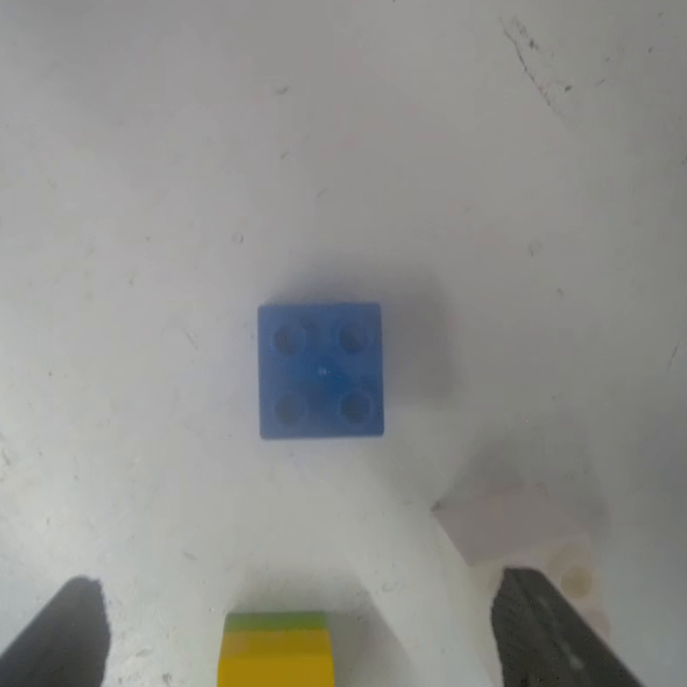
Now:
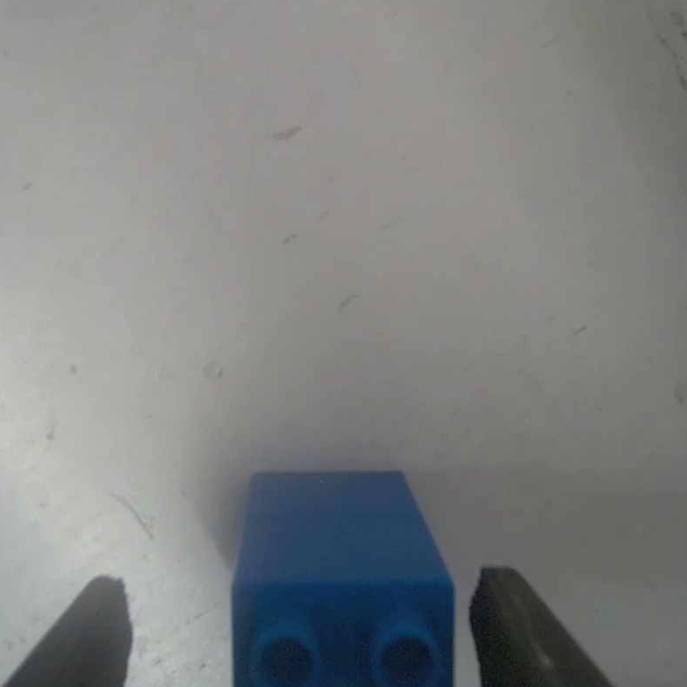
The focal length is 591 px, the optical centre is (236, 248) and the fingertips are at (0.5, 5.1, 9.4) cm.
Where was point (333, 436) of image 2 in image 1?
[314, 279]
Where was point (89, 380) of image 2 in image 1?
[157, 245]
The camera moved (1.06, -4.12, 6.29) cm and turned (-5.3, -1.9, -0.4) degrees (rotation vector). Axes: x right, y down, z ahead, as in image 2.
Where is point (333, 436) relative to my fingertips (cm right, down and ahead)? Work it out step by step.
Same point in image 1: (314, 279)
Lens distortion: small
Without the rotation = (314, 279) rotated by (5.3, 1.9, 0.4) degrees = (334, 225)
Parallax in y = 225 - 436 = -211 px
Pixels from centre = 225 - 248 = -23 px
Depth = (focal length * move down - pixels from centre * move ahead) / parallax = (591 * (-4.12) - (-23) * 6.29) / (-211) = (-2434.92 - (-144.67)) / (-211) = -2290.25 / (-211) = 10.9 cm
Right of the camera ≈ 1.8 cm
Down from the camera ≈ 3.2 cm
From the fingertips = (right, down, depth) - fingertips = (1.8, 3.2, 10.9) - (0.5, 5.1, 9.4) = (1.3, -1.9, 1.5) cm
Between the fingers? no
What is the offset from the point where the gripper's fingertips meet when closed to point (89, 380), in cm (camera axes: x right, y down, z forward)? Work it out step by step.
Same point in image 1: (157, 245)
Lens distortion: small
Without the rotation = (157, 245) rotated by (5.3, 1.9, 0.4) degrees = (177, 190)
Parallax in y = 190 - 380 = -190 px
Pixels from centre = 190 - 248 = -58 px
Depth = (focal length * move down - pixels from centre * move ahead) / parallax = (591 * (-4.12) - (-58) * 6.29) / (-190) = (-2434.92 - (-364.82)) / (-190) = -2070.1 / (-190) = 10.9 cm
Right of the camera = (x - centre x) * depth / focal length = (89 - 236) * 10.9 / 591 = -2.7 cm
Down from the camera = (y - centre y) * depth / focal length = (380 - 248) * 10.9 / 591 = 2.4 cm
From the fingertips = (right, down, depth) - fingertips = (-2.7, 2.4, 10.9) - (0.5, 5.1, 9.4) = (-3.2, -2.7, 1.5) cm
Between the fingers? no
